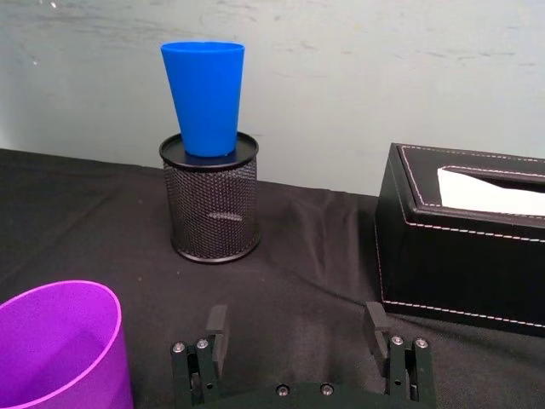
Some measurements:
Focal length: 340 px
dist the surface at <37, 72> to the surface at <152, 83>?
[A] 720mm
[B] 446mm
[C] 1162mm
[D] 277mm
D
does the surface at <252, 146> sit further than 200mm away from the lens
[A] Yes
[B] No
A
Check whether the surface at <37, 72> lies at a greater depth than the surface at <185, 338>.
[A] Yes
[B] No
A
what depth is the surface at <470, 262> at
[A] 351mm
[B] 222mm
B
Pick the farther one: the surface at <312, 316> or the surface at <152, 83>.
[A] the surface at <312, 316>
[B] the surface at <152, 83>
B
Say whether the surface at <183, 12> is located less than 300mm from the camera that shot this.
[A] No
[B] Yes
A
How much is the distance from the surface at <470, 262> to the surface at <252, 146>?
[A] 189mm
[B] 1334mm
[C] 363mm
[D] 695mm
A
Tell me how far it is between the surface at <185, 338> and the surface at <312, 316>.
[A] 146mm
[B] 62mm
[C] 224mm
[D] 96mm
D
